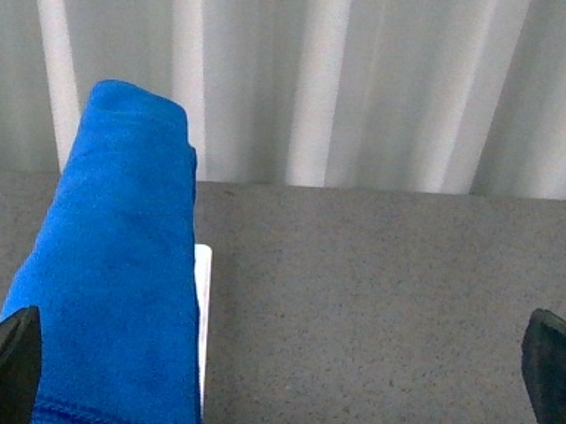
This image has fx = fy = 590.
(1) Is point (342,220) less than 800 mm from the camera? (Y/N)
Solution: Y.
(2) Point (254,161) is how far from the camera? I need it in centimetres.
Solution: Around 71.7 cm.
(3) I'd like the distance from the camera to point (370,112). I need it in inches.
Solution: Around 27.1 in.
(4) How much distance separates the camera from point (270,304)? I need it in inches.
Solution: Around 20.7 in.
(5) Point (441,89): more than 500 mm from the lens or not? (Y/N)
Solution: Y.
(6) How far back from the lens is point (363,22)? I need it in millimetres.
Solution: Around 618 mm.
